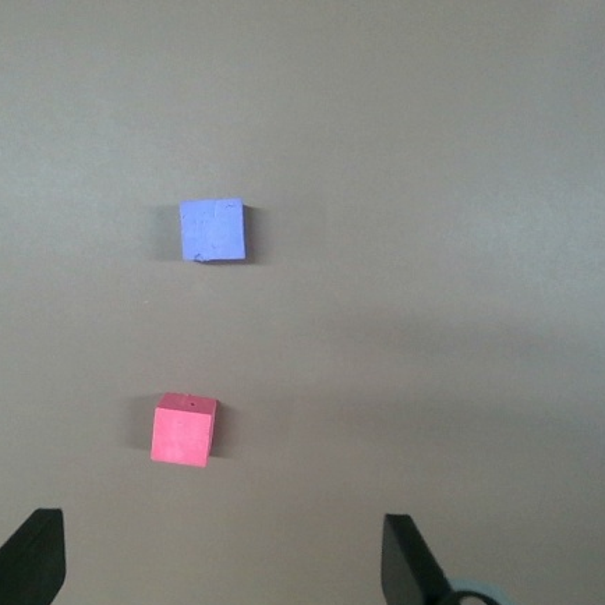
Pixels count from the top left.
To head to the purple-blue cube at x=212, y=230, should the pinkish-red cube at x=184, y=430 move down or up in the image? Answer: up
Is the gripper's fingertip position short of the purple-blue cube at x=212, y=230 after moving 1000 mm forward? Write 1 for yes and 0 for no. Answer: 0
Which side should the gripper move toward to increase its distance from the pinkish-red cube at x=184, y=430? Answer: right
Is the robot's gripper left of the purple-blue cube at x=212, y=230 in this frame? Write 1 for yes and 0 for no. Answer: 0
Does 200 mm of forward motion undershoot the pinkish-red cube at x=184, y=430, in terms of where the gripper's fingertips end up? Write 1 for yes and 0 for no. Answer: 1
